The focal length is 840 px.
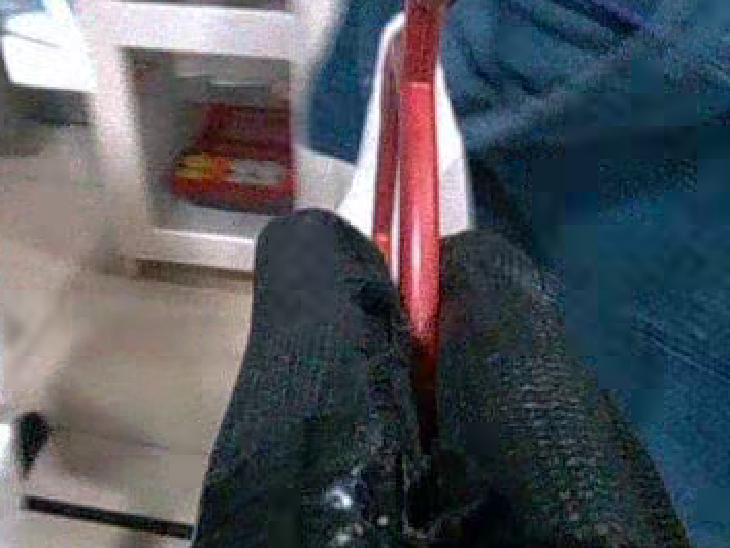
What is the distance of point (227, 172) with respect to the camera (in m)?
1.24

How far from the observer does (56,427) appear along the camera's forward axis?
1.10m

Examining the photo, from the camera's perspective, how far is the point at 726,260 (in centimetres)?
39.7

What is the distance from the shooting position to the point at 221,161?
125.0 cm

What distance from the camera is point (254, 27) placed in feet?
3.18

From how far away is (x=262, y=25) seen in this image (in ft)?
3.18

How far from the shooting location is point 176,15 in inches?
38.60

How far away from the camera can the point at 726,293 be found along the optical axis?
1.330 ft

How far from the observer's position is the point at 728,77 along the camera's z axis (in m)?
0.33
